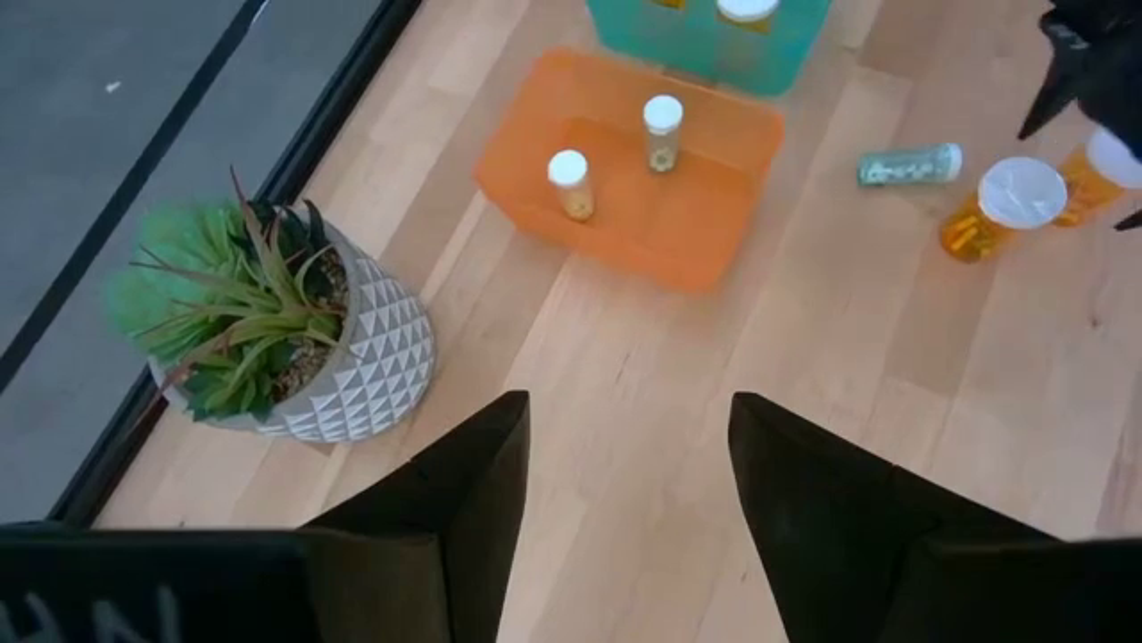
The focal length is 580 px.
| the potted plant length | 18.5 cm |
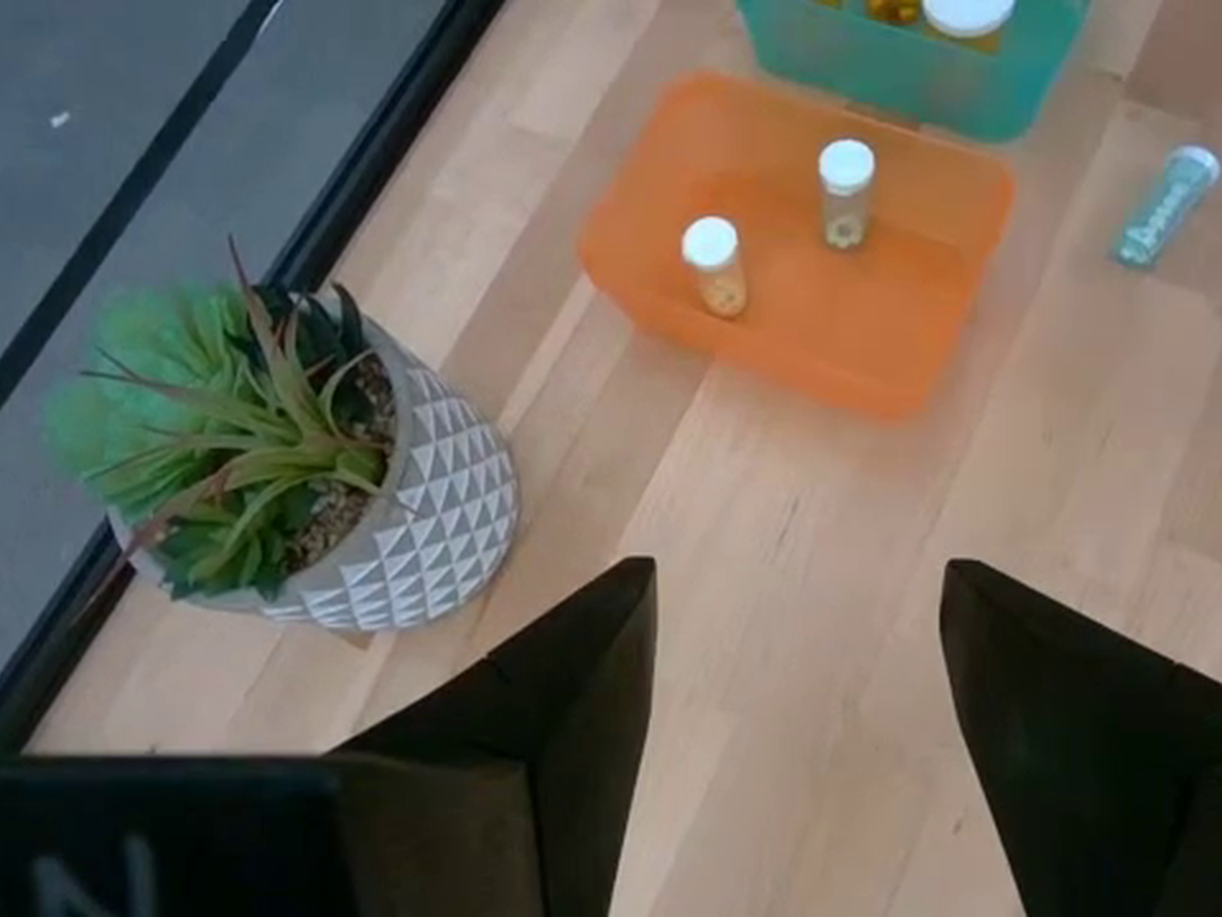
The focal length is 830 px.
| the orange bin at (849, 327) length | 19.2 cm |
